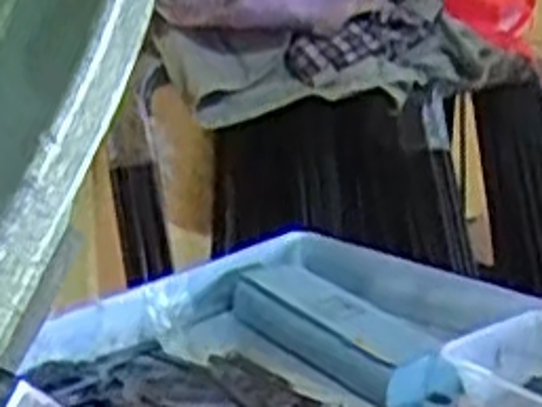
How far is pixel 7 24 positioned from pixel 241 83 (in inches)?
51.45

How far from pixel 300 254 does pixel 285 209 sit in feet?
2.906

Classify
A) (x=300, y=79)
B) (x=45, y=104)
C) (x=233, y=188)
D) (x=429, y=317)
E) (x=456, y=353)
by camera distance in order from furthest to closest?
(x=233, y=188), (x=300, y=79), (x=429, y=317), (x=456, y=353), (x=45, y=104)

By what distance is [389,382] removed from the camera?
2.228 ft

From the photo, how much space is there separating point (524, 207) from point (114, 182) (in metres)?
0.674

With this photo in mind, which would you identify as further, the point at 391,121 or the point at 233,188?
the point at 233,188

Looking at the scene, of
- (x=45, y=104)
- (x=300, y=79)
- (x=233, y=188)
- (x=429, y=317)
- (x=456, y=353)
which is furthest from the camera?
(x=233, y=188)

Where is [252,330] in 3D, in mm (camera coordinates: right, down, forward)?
(-12, 81, 764)

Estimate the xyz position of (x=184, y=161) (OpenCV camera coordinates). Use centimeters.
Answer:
(-12.8, -6.3, 176.1)

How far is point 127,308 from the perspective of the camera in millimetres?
719

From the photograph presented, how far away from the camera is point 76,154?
0.803 ft

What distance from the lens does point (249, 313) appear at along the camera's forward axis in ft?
2.528

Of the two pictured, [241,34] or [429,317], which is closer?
[429,317]

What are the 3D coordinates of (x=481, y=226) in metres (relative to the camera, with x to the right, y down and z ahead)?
(0.357, 0.039, 2.016)

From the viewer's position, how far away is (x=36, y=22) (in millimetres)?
253

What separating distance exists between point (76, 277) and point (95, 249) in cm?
5.2

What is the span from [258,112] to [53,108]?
132.5 cm

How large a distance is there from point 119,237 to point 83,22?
1400 mm

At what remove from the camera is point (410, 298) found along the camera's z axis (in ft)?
2.721

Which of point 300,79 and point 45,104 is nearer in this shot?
point 45,104

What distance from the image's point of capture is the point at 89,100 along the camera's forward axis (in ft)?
0.805

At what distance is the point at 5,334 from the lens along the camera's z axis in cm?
23.7

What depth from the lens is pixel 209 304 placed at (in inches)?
30.77
